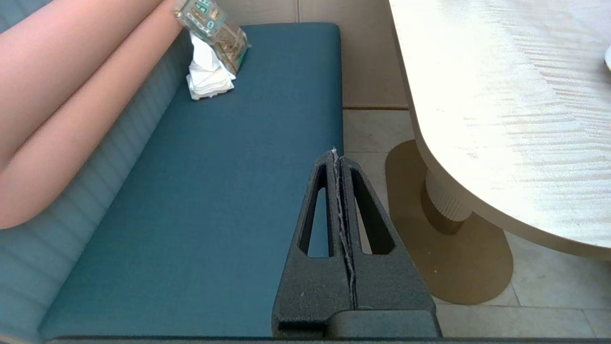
deeper object, the spot at pixel 148,252 vs the spot at pixel 514,24:
The spot at pixel 148,252.
straight-line distance the spot at pixel 34,172 to the spot at pixel 393,102:
144.4 centimeters.
est. distance the spot at pixel 325,70 to the spot at pixel 514,24:
57.6 centimeters.
range to the spot at pixel 545,75:
43.7 centimeters.
the spot at pixel 148,252 distance from the spot at pixel 545,75:
75.0 centimeters.
the spot at pixel 325,70 distance from lens:
102.7 centimeters.
